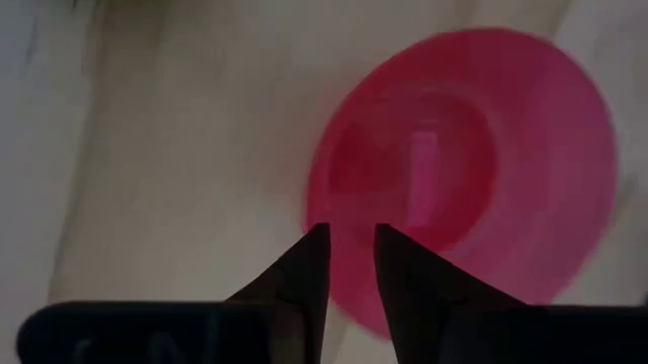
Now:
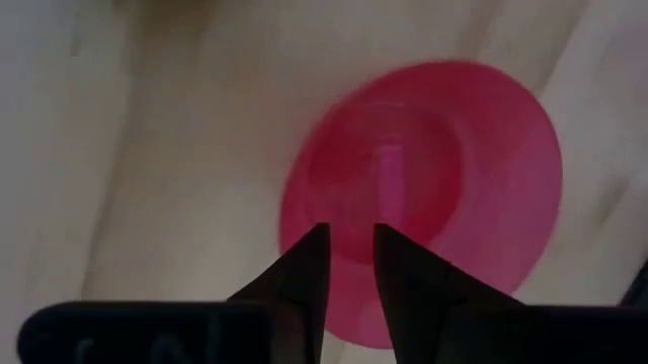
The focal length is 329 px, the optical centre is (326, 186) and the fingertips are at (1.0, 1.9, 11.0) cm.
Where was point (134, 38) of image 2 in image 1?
[96, 41]
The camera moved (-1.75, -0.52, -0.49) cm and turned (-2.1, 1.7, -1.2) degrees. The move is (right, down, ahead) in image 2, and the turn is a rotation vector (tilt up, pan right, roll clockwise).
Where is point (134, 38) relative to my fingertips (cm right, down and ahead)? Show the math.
Same point in image 1: (96, 41)
Lens distortion: small
Without the rotation = (96, 41) rotated by (2.1, -1.7, 1.2) degrees = (80, 18)
Shift in x = 80 − 134 = -54 px
Pixels from centre = 80 − 326 = -246 px
Depth = (focal length × move right − pixels from centre × move ahead) ÷ shift = (329 × (-1.75) − (-246) × (-0.49)) ÷ (-54) = (-575.75 − 120.54) ÷ (-54) = -696.29 ÷ (-54) = 12.9 cm
Right of the camera = (x − centre x) × depth ÷ focal length = (134 − 326) × 12.9 ÷ 329 = -7.5 cm
Down from the camera = (y − centre y) × depth ÷ focal length = (38 − 186) × 12.9 ÷ 329 = -5.8 cm
Offset = (right, down, depth) − fingertips = (-7.5, -5.8, 12.9) − (1.0, 1.9, 11.0) = (-8.5, -7.7, 1.9) cm
Between the fingers? no
